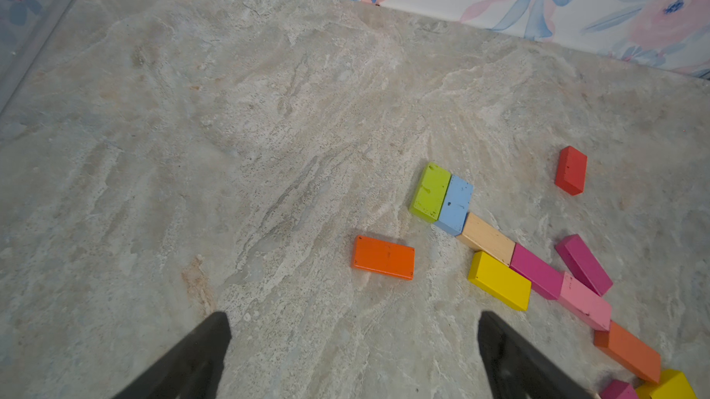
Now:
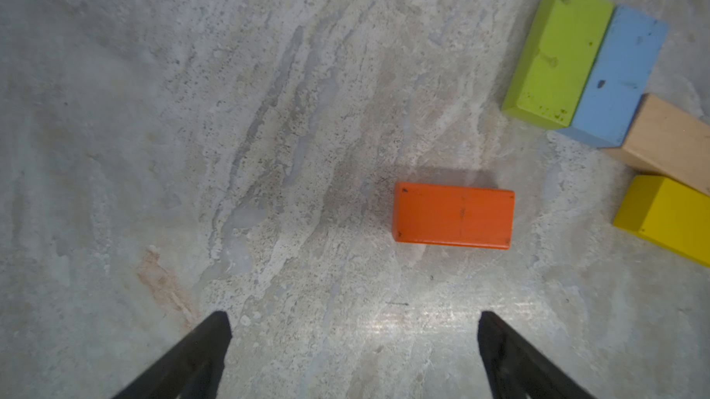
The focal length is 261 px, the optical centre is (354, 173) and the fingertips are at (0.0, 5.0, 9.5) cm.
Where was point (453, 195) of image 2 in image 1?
[384, 245]
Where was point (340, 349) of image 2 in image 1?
[308, 347]
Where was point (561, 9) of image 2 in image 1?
[430, 171]
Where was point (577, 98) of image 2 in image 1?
[439, 208]
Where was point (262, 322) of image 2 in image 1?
[259, 320]
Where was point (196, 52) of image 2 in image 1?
[261, 156]
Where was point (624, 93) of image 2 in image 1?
[459, 209]
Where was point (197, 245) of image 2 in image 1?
[230, 259]
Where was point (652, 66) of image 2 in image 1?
[469, 201]
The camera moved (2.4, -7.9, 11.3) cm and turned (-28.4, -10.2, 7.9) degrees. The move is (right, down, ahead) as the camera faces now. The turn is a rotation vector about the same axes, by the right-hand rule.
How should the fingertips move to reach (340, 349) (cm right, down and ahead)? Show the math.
Same point in image 1: (308, 347)
Lens distortion: small
With the camera's turn undone = (308, 347) rotated by (28.4, 10.2, -7.9) degrees = (371, 197)
Parallax in y = 197 − 349 = -152 px
Pixels from centre = 197 − 173 = 24 px
Depth = (focal length × move down − pixels from centre × move ahead) ÷ parallax = (261 × (-7.9) − 24 × 11.3) ÷ (-152) = (-2061.9 − 271.2) ÷ (-152) = -2333.1 ÷ (-152) = 15.3 cm
Right of the camera ≈ -0.8 cm
Down from the camera ≈ 9.6 cm
Offset = (right, down, depth) − fingertips = (-0.8, 9.6, 15.3) − (0.0, 5.0, 9.5) = (-0.8, 4.6, 5.8) cm
Would closing now pinch that exact spot? no
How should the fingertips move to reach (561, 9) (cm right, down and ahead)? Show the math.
Same point in image 1: (430, 171)
Lens distortion: small
With the camera's turn undone = (430, 171) rotated by (28.4, 10.2, -7.9) degrees = (490, 5)
Parallax in x = 490 − 561 = -71 px
Pixels from centre = 490 − 354 = 136 px
Depth = (focal length × move right − pixels from centre × move ahead) ÷ parallax = (261 × 2.4 − 136 × 11.3) ÷ (-71) = (626.4 − 1536.8) ÷ (-71) = -910.4 ÷ (-71) = 12.8 cm
Right of the camera ≈ 10.1 cm
Down from the camera ≈ -7.5 cm
Offset = (right, down, depth) − fingertips = (10.1, -7.5, 12.8) − (0.0, 5.0, 9.5) = (10.1, -12.5, 3.3) cm
Would closing now pinch that exact spot? no
